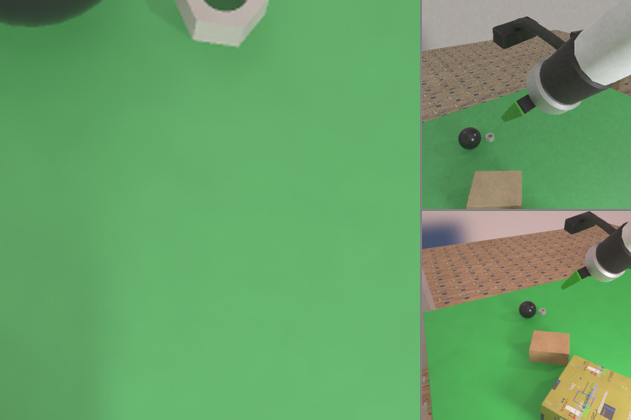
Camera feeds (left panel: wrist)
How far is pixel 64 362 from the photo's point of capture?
354 mm

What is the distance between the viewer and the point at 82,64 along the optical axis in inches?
15.14

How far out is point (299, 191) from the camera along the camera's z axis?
379 mm

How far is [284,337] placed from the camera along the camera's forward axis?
36.3 cm

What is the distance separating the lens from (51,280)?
1.186 ft

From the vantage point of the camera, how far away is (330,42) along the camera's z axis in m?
0.396

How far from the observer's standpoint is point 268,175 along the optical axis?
1.244ft
